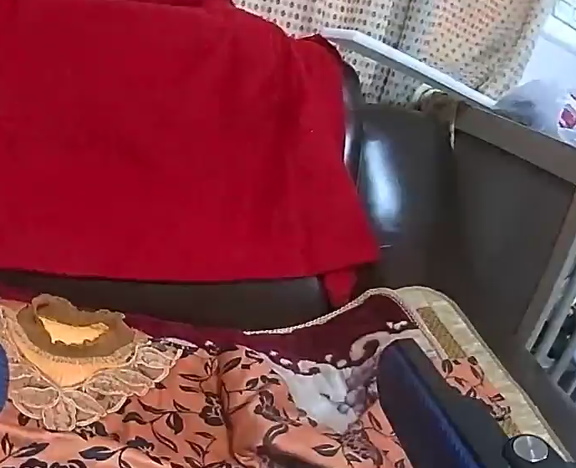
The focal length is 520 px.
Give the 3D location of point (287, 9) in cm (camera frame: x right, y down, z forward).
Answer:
(1.2, -49.4, 108.0)

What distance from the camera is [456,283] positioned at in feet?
3.171

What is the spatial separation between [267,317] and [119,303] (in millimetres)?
235

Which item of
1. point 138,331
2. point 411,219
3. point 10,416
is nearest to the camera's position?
point 10,416

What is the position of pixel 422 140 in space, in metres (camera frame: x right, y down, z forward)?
(0.296, -0.195, 1.089)

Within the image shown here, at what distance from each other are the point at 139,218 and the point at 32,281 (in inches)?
7.51

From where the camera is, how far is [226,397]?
54.5 cm

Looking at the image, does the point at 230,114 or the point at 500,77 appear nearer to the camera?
the point at 230,114

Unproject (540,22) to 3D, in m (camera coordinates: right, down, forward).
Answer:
(0.728, -0.554, 1.237)

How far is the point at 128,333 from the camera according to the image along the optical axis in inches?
24.43

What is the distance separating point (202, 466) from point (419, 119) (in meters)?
0.882

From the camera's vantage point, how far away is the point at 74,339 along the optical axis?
1.890 feet

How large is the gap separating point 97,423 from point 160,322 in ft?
0.830

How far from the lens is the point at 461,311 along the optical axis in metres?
0.813

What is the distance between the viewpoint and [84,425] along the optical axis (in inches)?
18.18

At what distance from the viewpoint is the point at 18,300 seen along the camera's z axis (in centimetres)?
64.6

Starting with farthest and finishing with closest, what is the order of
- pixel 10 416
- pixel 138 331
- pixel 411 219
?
pixel 411 219, pixel 138 331, pixel 10 416

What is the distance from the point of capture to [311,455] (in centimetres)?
46.9

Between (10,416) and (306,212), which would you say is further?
(306,212)

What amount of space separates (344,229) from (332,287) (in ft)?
0.320

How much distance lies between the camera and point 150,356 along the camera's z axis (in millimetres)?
588

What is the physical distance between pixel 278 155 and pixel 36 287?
436 millimetres
